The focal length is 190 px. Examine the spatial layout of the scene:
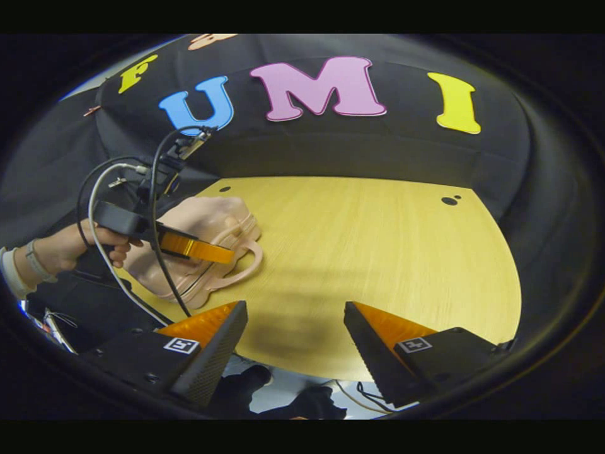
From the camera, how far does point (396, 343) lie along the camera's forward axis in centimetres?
6.9

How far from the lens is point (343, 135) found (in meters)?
0.554

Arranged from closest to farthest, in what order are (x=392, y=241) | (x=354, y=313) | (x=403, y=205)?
(x=354, y=313) < (x=392, y=241) < (x=403, y=205)

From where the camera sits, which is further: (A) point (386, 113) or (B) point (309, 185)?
(B) point (309, 185)

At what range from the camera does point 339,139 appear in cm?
57.1

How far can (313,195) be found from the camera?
2.000 feet

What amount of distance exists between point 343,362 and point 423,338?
0.693 feet

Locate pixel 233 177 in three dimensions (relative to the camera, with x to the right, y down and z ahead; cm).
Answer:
(-32.4, -27.5, 84.5)

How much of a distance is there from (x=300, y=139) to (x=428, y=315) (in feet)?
2.220

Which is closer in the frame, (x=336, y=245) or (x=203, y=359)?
(x=203, y=359)

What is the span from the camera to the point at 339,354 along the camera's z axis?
0.714 feet

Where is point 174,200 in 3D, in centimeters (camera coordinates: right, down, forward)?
(-61.2, -16.3, 75.5)

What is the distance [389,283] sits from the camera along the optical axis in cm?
31.3

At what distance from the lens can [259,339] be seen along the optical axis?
0.840ft

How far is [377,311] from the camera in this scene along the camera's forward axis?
11.9 centimetres

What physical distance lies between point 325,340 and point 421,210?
1.543ft

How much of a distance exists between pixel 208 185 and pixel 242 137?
0.347 metres
